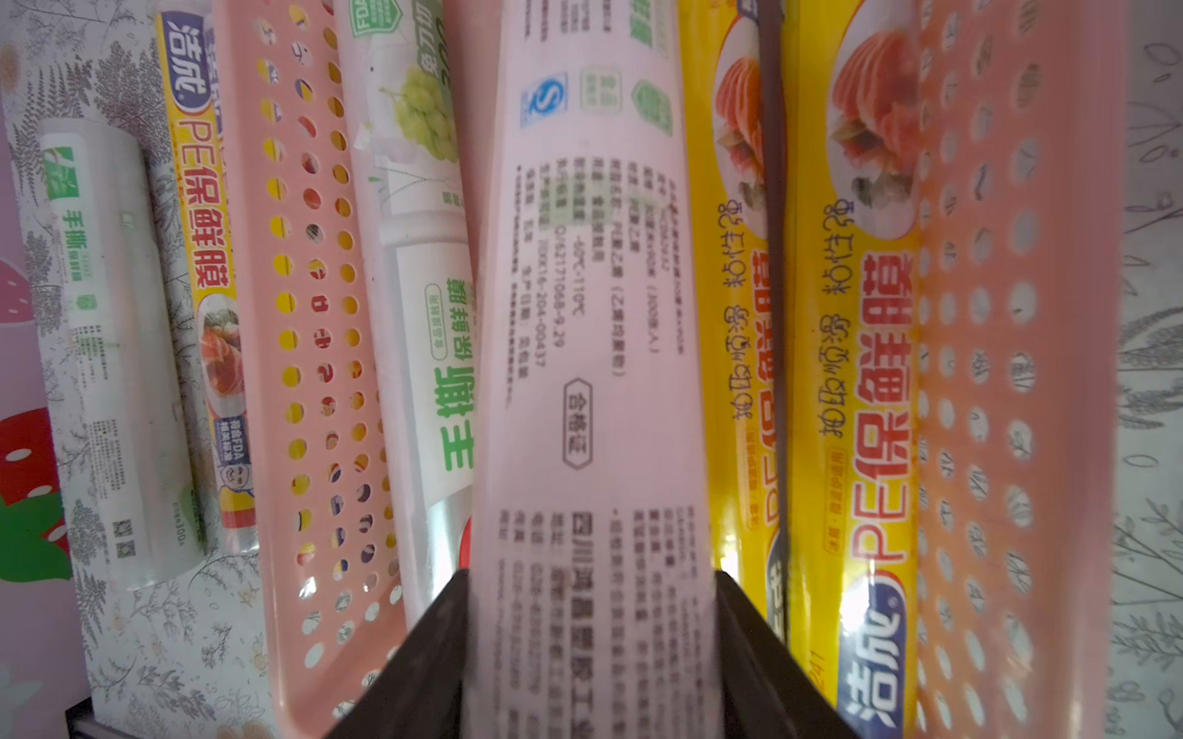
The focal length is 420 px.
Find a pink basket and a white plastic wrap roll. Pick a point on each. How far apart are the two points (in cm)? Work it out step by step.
Pink basket: at (999, 383), depth ≈ 10.2 cm
White plastic wrap roll: at (589, 321), depth ≈ 8.4 cm
Gap across the image ≈ 10.2 cm
Depth gap = 10.2 − 8.4 = 1.8 cm
Total distance = √(gap across the image² + depth gap²) = √(10.2² + 1.8²) = 10.4 cm
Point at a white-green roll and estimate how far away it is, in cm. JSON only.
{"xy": [109, 334], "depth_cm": 28.2}
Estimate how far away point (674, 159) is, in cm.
10.1
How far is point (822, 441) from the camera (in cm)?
13.9
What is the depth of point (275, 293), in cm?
17.7
